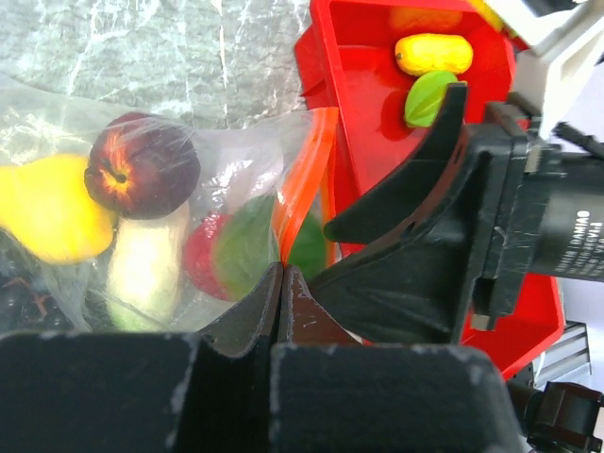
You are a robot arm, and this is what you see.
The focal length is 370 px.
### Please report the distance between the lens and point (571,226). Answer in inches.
Its depth is about 5.5 inches.

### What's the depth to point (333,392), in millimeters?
Its depth is about 31 millimeters.

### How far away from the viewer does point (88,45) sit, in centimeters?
Point (88,45) sits about 29.7 centimeters away.

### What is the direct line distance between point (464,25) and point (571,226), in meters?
roughly 0.411 meters

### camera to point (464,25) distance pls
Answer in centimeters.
45.2 centimeters, roughly.

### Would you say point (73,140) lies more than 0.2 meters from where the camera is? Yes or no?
Yes.

